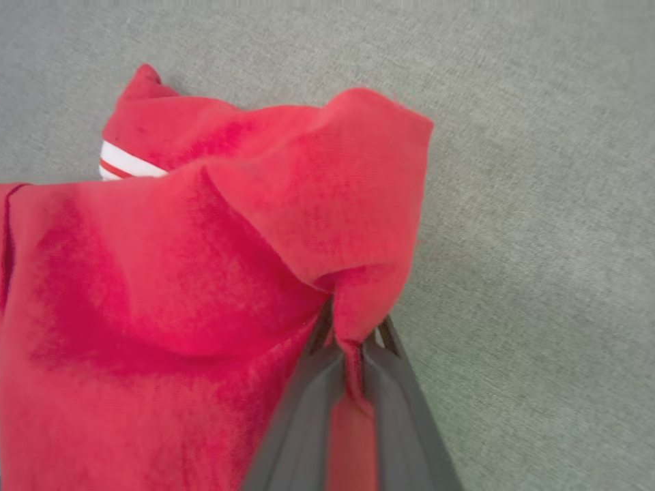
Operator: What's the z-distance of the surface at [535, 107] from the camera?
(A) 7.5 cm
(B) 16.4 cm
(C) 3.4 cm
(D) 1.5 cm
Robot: (B) 16.4 cm
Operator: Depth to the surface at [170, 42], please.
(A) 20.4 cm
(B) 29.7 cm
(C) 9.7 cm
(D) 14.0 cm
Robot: (A) 20.4 cm
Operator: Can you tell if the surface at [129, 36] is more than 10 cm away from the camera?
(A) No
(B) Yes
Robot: (B) Yes
